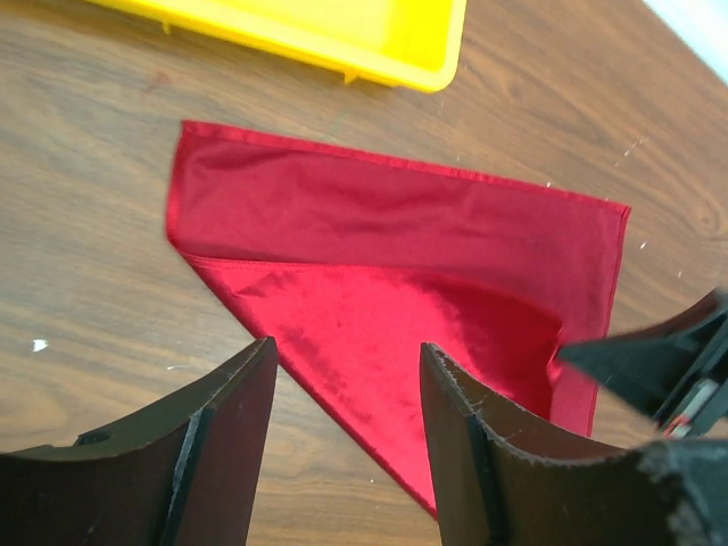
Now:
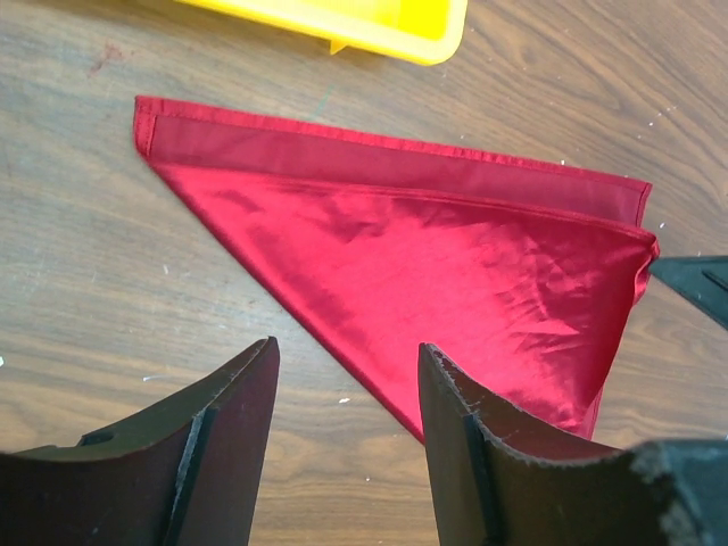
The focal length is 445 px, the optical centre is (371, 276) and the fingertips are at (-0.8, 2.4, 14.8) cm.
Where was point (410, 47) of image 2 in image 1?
[412, 76]
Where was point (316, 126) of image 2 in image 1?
[332, 146]
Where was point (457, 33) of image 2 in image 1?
[453, 63]
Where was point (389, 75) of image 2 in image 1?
[394, 103]
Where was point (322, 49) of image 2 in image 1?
[337, 80]
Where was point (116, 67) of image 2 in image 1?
[164, 90]
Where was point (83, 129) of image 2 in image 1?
[133, 140]
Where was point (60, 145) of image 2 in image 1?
[113, 153]
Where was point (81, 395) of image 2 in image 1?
[111, 380]
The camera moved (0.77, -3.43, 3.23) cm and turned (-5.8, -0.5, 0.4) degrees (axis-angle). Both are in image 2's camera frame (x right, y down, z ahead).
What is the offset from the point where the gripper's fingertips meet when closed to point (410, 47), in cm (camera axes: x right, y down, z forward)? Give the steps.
Match in image 1: (412, 76)
Lens distortion: small
Corrected for the turn = (412, 76) rotated by (5.8, 0.5, -0.4) degrees = (417, 19)
Disparity in y = 19 - 47 = -28 px
Pixels from centre = 19 - 276 = -257 px
Depth = (focal length * move down - pixels from centre * move ahead) / disparity = (445 * (-3.43) - (-257) * 3.23) / (-28) = (-1526.35 - (-830.11)) / (-28) = -696.24 / (-28) = 24.9 cm
Right of the camera = (x - centre x) * depth / focal length = (410 - 371) * 24.9 / 445 = 2.2 cm
Down from the camera = (y - centre y) * depth / focal length = (47 - 276) * 24.9 / 445 = -12.8 cm
Offset = (right, down, depth) - fingertips = (2.2, -12.8, 24.9) - (-0.8, 2.4, 14.8) = (3.0, -15.2, 10.1) cm
Between the fingers? no
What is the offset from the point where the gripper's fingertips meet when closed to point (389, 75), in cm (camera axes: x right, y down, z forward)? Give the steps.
Match in image 1: (394, 103)
Lens distortion: small
Corrected for the turn = (394, 103) rotated by (5.8, 0.5, -0.4) degrees = (398, 49)
Disparity in y = 49 - 75 = -26 px
Pixels from centre = 49 - 276 = -227 px
Depth = (focal length * move down - pixels from centre * move ahead) / disparity = (445 * (-3.43) - (-227) * 3.23) / (-26) = (-1526.35 - (-733.21)) / (-26) = -793.14 / (-26) = 30.5 cm
Right of the camera = (x - centre x) * depth / focal length = (389 - 371) * 30.5 / 445 = 1.2 cm
Down from the camera = (y - centre y) * depth / focal length = (75 - 276) * 30.5 / 445 = -13.8 cm
Offset = (right, down, depth) - fingertips = (1.2, -13.8, 30.5) - (-0.8, 2.4, 14.8) = (2.0, -16.2, 15.7) cm
Between the fingers? no
